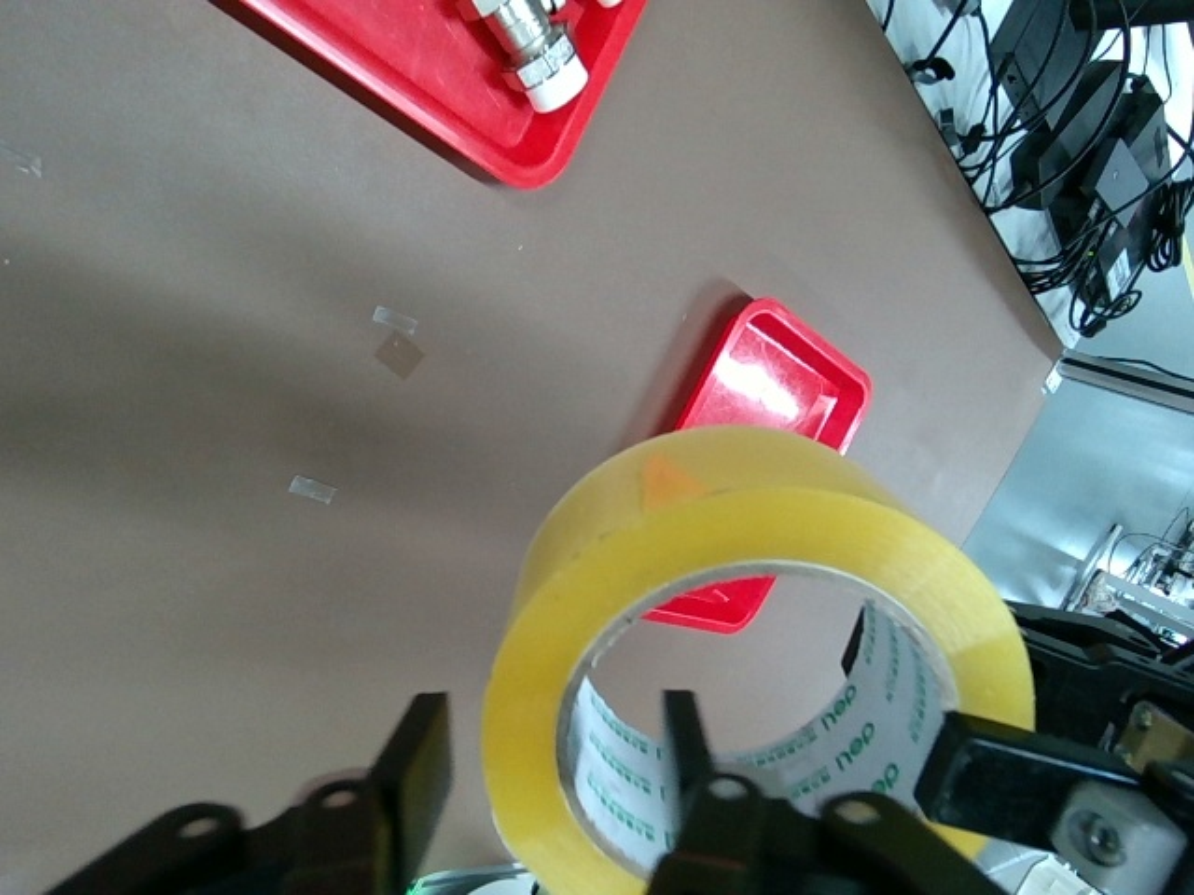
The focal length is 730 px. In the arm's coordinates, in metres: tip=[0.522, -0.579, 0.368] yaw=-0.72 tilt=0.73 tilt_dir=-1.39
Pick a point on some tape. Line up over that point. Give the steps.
Tape: pixel (560, 616)
Where the gripper would land: (526, 691)
Offset right in the image ≈ 0.010 m
Offset up in the image ≈ 0.018 m
Image right, in the arm's axes = (cos(yaw), sin(yaw)) = (cos(-0.72), sin(-0.72)) = (0.752, -0.659)
Image up, in the arm's axes = (-sin(yaw), cos(yaw)) = (0.659, 0.752)
Move = offset right × image right + offset up × image up = 0.010 × (0.752, -0.659) + 0.018 × (0.659, 0.752) = (0.019, 0.007) m
Target = tip + move = (0.522, -0.579) + (0.019, 0.007) = (0.541, -0.572) m
Length of the move = √(0.019² + 0.007²) = 0.02025 m
Lined up to begin with (within 0.02 m)? 0.02025 ≥ 0.02, so no
